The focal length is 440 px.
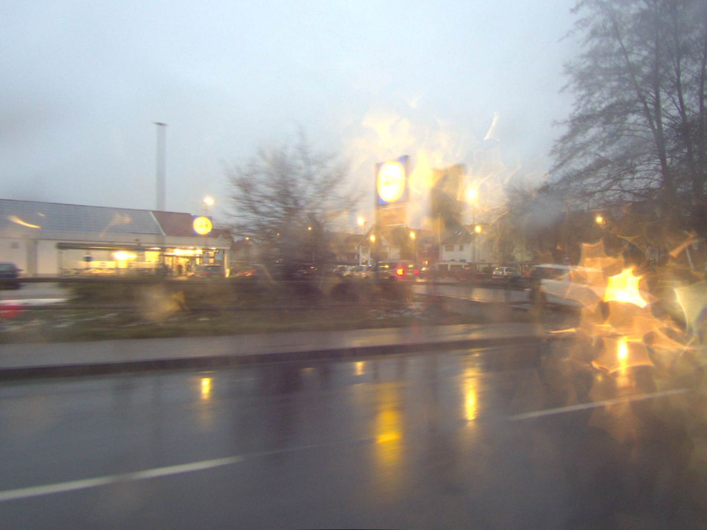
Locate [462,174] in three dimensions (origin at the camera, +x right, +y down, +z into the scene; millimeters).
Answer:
(2749, -2191, 10994)

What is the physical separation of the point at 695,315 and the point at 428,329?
11.0 metres

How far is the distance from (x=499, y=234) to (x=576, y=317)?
1462cm

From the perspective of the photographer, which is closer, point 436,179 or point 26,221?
point 436,179

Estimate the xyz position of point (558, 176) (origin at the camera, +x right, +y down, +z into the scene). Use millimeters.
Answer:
(11637, -4815, 24781)

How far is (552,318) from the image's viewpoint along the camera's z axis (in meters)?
13.1

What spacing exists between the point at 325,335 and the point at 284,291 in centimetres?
819

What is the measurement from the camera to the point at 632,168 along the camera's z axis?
73.4 feet

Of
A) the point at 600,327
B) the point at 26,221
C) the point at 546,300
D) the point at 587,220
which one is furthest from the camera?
the point at 26,221

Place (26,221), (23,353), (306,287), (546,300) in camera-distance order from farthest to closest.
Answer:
(26,221)
(306,287)
(546,300)
(23,353)

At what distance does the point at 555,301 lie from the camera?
619 inches

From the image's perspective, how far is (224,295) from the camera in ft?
52.5

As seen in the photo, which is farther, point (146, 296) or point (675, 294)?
point (675, 294)

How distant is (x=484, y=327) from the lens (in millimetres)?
10626

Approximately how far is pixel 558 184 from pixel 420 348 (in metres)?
20.0

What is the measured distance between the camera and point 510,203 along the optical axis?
24.9 meters

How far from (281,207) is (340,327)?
8.52 metres

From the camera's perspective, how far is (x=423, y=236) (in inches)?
762

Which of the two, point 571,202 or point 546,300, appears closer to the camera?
point 546,300

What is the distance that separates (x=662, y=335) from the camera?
63.1 feet

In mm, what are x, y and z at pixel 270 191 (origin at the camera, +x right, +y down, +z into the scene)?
(-2882, -2437, 15044)

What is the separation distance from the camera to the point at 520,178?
27970mm

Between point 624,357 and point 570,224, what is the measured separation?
46.4 ft
